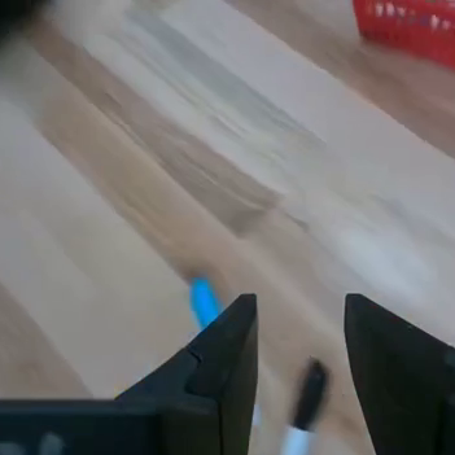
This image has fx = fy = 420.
Prompt: If the two objects switched spots, which would shift right in the camera's view, the black cap at pixel (309, 386) or the blue cap at pixel (205, 305)?
Response: the blue cap

Prompt: If the black cap at pixel (309, 386) were knocked directly away from the blue cap at pixel (205, 305), would it slide toward the right or left edge of the picture?
Response: right

